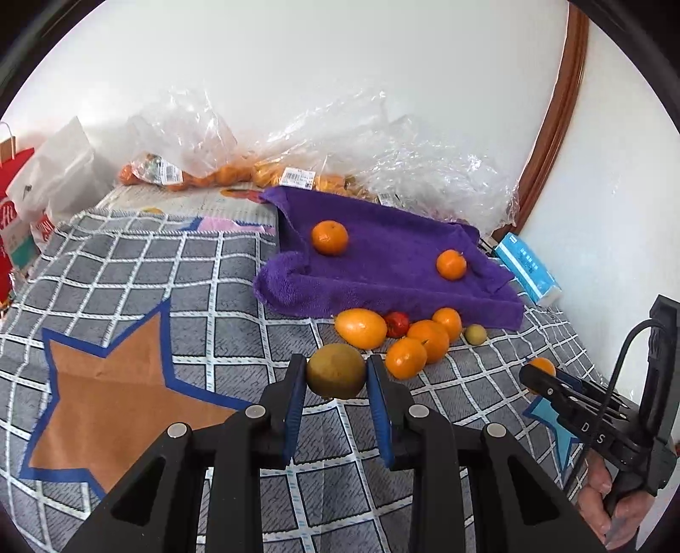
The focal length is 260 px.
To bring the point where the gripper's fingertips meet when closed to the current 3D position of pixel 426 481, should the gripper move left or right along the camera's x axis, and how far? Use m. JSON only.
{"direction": "right", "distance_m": 0.022}

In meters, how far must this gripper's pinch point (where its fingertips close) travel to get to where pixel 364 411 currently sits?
0.060

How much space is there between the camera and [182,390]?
135mm

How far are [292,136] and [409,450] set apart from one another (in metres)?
0.448

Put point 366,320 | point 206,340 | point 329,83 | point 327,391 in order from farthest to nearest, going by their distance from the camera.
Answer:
point 329,83
point 366,320
point 206,340
point 327,391

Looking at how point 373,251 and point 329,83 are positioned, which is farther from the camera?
point 329,83

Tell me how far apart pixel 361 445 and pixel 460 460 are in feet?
0.307

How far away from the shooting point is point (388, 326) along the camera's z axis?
221 millimetres

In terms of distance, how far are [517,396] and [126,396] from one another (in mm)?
336

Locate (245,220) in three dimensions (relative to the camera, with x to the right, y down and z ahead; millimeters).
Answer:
(-113, -95, 305)

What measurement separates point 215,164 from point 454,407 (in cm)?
35.3

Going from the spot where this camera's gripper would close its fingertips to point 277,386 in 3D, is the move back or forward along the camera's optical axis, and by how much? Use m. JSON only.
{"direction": "back", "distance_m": 0.040}

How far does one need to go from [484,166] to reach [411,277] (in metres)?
0.230

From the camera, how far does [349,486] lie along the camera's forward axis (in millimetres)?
119

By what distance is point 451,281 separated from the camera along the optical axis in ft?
1.093

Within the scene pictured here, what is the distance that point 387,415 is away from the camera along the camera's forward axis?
76 mm

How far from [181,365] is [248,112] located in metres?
0.450

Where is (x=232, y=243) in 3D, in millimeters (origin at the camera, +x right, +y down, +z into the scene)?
(-107, -55, 255)

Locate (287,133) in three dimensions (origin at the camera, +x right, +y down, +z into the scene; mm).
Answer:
(-80, -274, 376)

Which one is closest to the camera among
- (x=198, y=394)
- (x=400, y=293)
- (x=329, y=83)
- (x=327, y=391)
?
(x=327, y=391)

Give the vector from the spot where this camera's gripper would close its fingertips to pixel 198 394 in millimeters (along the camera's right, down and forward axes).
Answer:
(-84, 26, 7)

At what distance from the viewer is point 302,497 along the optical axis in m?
0.109

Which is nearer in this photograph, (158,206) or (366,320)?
(366,320)

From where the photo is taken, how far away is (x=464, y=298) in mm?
250

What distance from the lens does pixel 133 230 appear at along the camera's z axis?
0.222 m

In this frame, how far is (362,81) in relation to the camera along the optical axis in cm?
37.4

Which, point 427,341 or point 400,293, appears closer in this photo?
point 427,341
